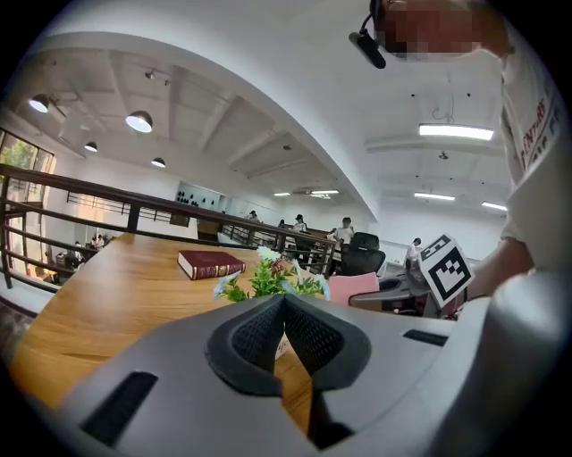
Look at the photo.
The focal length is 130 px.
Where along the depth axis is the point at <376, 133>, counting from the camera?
Around 2.214 meters.

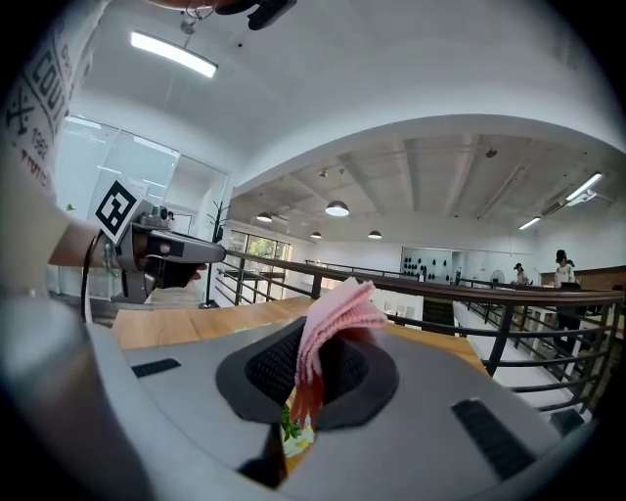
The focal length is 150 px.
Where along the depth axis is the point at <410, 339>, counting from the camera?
Around 0.496 meters.

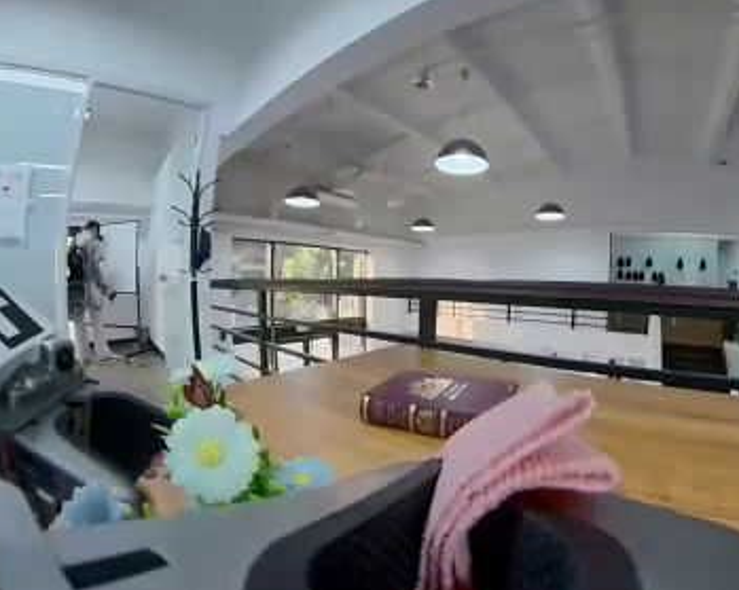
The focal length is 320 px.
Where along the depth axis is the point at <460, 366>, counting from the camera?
Around 0.760 meters.

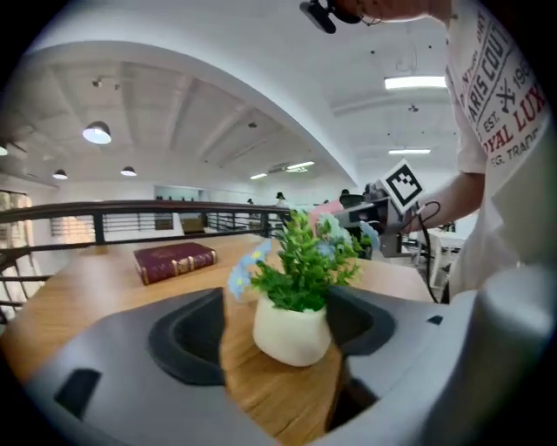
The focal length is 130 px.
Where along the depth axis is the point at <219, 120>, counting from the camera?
Around 2.809 meters.

